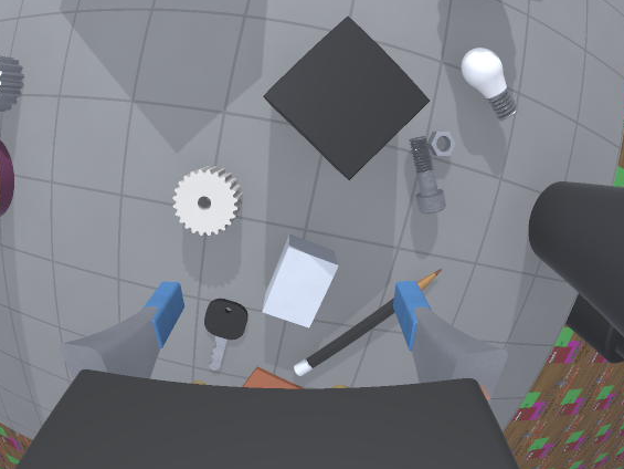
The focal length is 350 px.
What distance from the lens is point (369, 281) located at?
199mm

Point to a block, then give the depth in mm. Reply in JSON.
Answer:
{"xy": [347, 97], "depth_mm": 126}

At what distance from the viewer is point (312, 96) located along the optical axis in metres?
0.125

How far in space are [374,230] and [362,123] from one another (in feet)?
0.247

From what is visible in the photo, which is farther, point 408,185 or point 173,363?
point 173,363

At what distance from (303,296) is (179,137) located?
106 mm

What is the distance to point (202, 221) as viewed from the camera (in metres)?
0.167

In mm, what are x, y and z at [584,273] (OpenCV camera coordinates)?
(137, 19, 136)

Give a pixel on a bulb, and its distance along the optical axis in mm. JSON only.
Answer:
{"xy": [488, 80], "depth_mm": 150}

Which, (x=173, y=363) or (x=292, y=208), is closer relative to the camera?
(x=292, y=208)

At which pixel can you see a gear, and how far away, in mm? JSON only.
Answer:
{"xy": [198, 206], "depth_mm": 164}

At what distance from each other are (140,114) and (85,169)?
49 mm

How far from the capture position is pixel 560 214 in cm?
16.1

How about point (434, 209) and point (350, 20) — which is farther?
point (434, 209)

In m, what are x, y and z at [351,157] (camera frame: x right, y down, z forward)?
(0.016, -0.030, 0.132)

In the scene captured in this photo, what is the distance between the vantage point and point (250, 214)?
0.185 metres

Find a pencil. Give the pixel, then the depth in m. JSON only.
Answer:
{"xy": [353, 333], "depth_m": 0.200}

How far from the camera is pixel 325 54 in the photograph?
12.0cm

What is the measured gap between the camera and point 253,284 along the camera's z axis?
7.73 inches

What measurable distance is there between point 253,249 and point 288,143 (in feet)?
0.200

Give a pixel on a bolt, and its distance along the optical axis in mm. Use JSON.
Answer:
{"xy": [426, 178], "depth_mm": 171}

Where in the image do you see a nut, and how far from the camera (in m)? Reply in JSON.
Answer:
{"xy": [447, 141], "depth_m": 0.174}

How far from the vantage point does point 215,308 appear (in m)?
0.196
